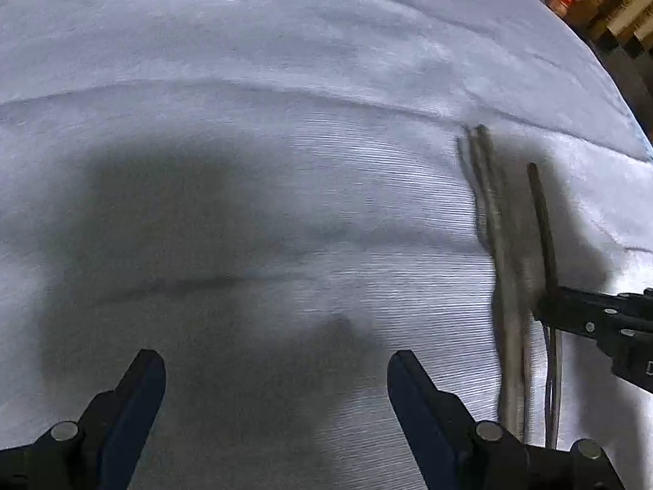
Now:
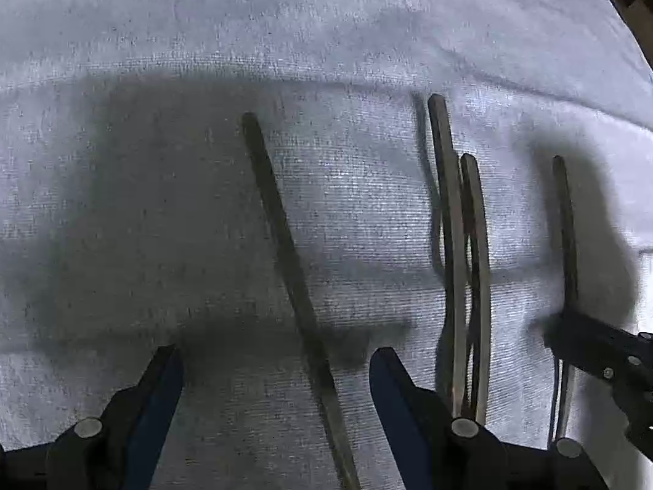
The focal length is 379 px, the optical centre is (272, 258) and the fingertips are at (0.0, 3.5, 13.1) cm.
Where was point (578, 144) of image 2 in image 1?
[570, 165]
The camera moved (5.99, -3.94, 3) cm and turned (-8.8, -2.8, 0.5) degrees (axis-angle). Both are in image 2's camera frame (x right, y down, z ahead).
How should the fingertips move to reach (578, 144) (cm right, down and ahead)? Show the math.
In image 1: (570, 165)
Lens distortion: large, but it has little effect on this depth
Without the rotation = (570, 165) rotated by (8.8, 2.8, -0.5) degrees = (617, 92)
Shift in y = 92 − 144 = -52 px
Pixels from centre = 92 − 258 = -166 px
Depth = (focal length × move down − pixels from centre × move ahead) / shift = (379 × (-3.94) − (-166) × 3) / (-52) = (-1493.26 − (-498)) / (-52) = -995.26 / (-52) = 19.1 cm
Right of the camera ≈ 21.3 cm
Down from the camera ≈ -8.0 cm
From the fingertips = (right, down, depth) − fingertips = (21.3, -8.0, 19.1) − (0.0, 3.5, 13.1) = (21.3, -11.5, 6.0) cm
Between the fingers? no
